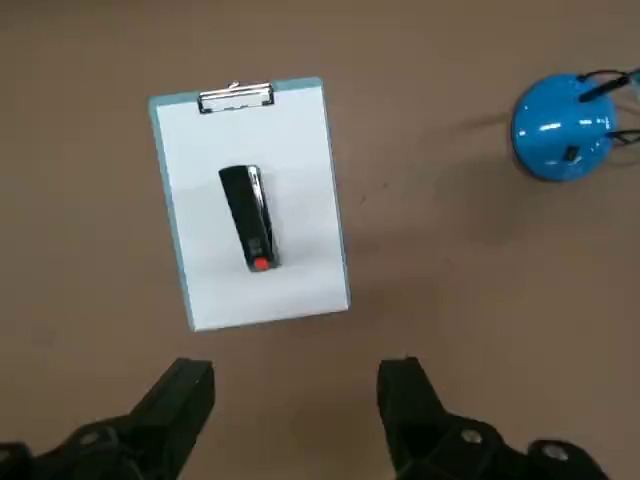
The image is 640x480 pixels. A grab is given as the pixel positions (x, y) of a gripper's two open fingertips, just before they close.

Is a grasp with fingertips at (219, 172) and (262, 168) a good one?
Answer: No

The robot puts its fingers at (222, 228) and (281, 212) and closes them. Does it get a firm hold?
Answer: Yes

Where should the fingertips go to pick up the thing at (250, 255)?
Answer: [[229, 224], [273, 213]]

